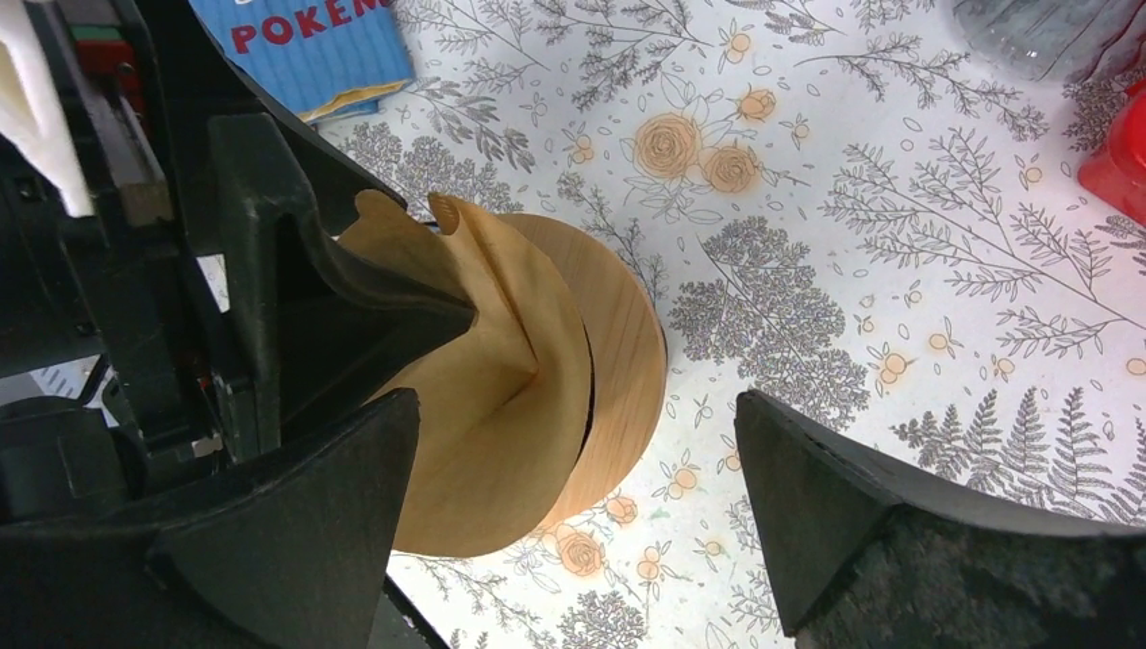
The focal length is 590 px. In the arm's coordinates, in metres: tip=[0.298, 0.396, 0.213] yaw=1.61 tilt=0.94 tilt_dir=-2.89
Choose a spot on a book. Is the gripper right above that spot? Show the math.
Book: at (311, 47)
Going straight down, the gripper lands at: (625, 387)
Error right in the picture ≈ -0.236 m
Error up in the picture ≈ 0.218 m
Picture right, in the arm's axes = (cos(yaw), sin(yaw)) = (cos(1.61), sin(1.61)) = (-0.039, 0.999)
Picture up, in the arm's axes = (-sin(yaw), cos(yaw)) = (-0.999, -0.039)
Move = error right * picture right + error up * picture up = -0.236 * (-0.039, 0.999) + 0.218 * (-0.999, -0.039) = (-0.209, -0.244) m
Goal = tip + move = (0.298, 0.396) + (-0.209, -0.244) = (0.089, 0.152) m
Length of the move = sqrt((-0.209)^2 + (-0.244)^2) = 0.321 m
Lined up (within 0.02 m)? 0.321 >= 0.02, so no
